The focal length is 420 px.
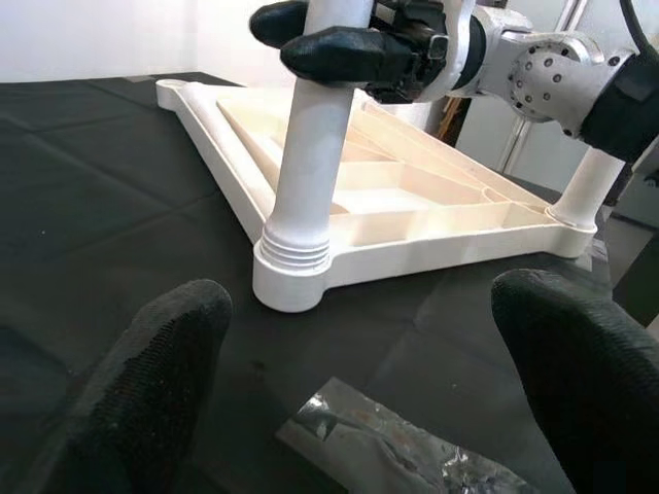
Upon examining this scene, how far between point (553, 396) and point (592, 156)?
449mm

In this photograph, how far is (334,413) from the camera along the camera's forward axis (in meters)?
0.24

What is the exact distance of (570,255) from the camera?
472mm

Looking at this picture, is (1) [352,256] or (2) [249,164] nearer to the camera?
(1) [352,256]

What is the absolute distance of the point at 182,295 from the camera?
3.35 inches

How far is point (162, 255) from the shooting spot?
1.077 ft

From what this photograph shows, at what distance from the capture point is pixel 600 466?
0.07 meters

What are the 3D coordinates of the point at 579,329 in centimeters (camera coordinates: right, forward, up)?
(4.3, 7.2, -1.4)

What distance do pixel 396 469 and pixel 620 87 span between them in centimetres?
25.2

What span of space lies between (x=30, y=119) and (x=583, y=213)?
646 millimetres

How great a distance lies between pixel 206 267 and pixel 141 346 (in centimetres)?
26.6

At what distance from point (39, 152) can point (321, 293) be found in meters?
0.34

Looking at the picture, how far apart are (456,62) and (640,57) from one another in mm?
111

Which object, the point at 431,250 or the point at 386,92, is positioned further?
the point at 431,250

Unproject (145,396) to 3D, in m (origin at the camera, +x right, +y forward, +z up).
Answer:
(-0.028, 0.063, -0.022)

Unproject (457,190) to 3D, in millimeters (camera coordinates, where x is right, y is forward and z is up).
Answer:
(150, 502, 69)

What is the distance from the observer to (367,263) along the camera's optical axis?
33.7 centimetres

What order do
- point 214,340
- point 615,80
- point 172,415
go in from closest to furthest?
point 172,415, point 214,340, point 615,80

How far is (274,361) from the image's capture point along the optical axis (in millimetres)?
262

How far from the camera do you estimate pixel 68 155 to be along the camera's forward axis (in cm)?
44.1

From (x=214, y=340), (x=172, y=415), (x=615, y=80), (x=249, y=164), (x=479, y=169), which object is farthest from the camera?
(x=479, y=169)

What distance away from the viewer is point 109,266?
0.31 metres

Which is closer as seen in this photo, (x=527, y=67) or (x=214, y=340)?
(x=214, y=340)
